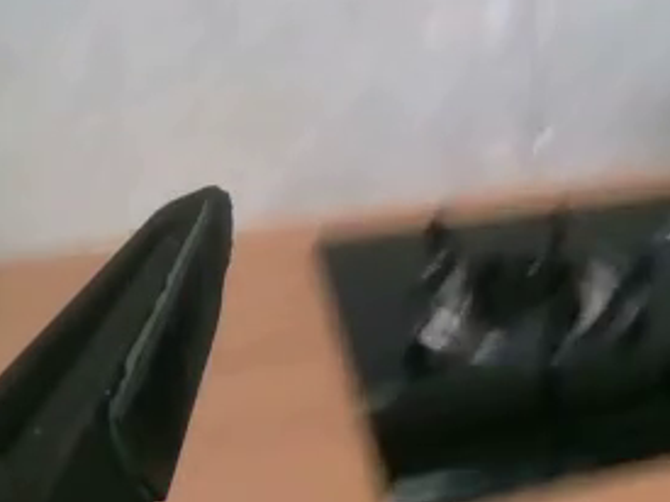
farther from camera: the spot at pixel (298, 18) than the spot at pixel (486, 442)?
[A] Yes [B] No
[A]

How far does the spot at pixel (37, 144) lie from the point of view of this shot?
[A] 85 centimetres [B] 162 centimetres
[A]

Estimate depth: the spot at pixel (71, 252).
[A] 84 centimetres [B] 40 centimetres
[A]

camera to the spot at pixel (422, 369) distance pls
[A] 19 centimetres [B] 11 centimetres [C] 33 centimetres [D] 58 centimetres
[D]

